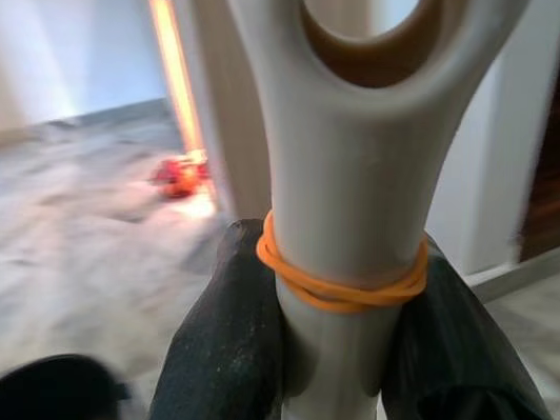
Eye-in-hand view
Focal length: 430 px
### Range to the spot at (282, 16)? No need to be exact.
6 centimetres

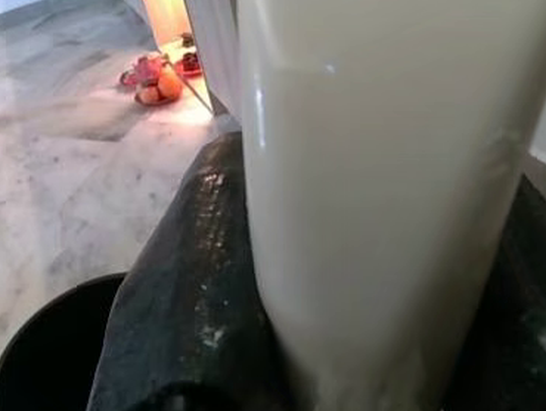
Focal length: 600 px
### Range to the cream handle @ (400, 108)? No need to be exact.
6 centimetres

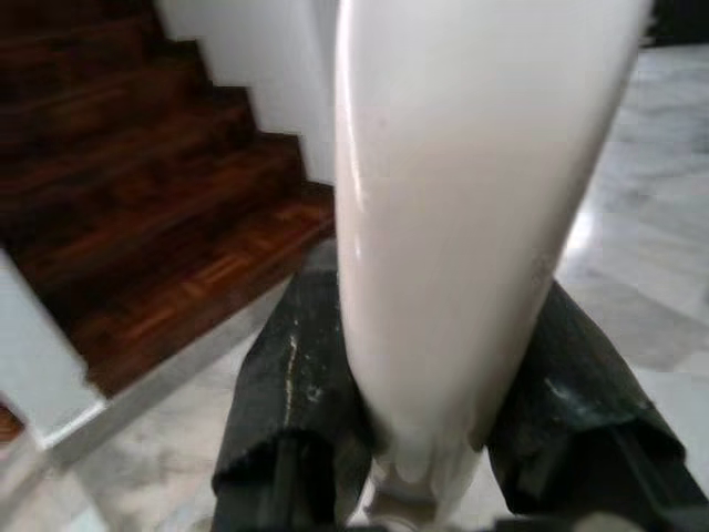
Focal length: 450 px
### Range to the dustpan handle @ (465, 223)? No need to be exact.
7 centimetres

